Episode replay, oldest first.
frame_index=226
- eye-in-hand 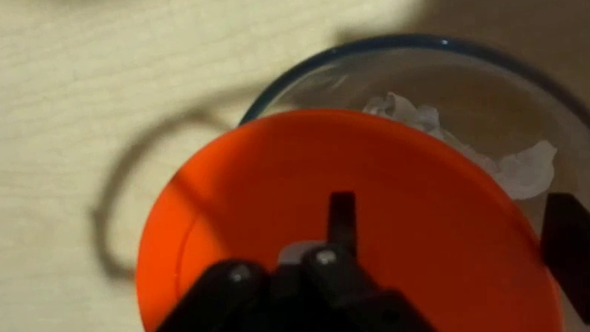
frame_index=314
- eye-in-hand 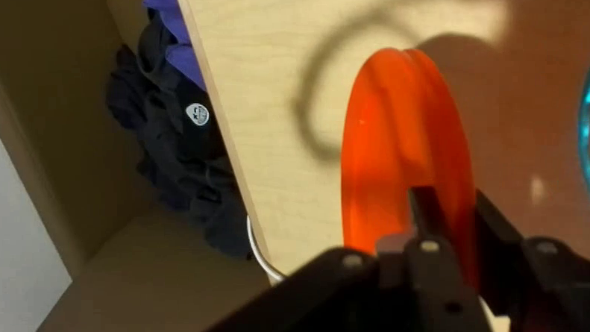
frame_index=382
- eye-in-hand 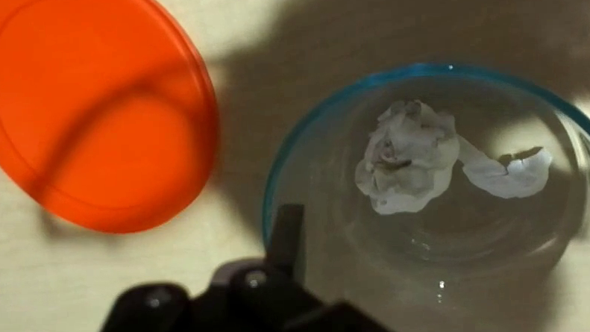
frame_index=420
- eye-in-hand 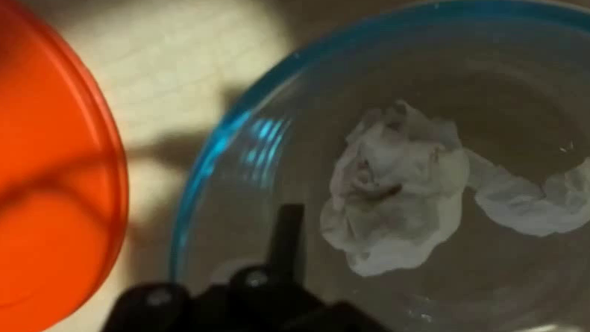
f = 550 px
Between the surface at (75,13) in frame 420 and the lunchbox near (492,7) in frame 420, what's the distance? 15.8 centimetres
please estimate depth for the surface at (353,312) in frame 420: 9.7 centimetres
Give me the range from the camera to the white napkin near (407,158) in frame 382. 25.6 centimetres
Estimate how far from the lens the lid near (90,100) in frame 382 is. 32.3 centimetres
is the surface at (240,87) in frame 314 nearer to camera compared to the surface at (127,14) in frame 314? yes
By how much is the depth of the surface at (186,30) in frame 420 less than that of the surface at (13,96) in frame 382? 13.4 centimetres
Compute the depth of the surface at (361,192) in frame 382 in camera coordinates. 28.3 centimetres
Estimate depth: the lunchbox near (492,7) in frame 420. 11.4 centimetres
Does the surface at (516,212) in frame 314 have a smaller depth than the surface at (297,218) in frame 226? no
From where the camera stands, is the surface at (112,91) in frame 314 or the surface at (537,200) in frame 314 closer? the surface at (537,200) in frame 314
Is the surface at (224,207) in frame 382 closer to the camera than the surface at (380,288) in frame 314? no
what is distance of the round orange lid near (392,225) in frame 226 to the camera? 15.6 centimetres
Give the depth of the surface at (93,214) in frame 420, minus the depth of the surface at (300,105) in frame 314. -16.6 centimetres
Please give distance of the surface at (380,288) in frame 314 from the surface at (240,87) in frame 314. 32.6 centimetres
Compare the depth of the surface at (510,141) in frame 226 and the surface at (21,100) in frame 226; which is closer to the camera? the surface at (510,141) in frame 226
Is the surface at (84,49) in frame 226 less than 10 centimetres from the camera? no
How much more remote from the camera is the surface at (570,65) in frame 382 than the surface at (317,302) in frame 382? 13.5 centimetres
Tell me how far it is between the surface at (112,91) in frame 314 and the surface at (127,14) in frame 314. 14.9 centimetres
